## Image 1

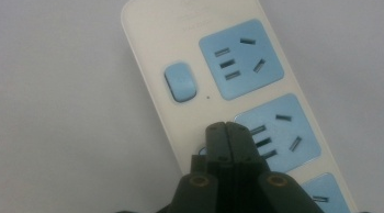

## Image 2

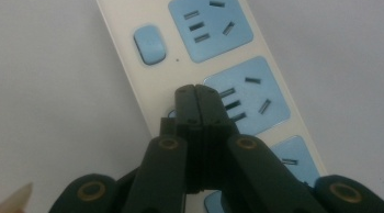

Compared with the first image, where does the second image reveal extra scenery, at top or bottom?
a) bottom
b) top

a

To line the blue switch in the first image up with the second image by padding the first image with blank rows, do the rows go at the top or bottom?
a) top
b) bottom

b

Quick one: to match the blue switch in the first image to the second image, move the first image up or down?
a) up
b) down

a

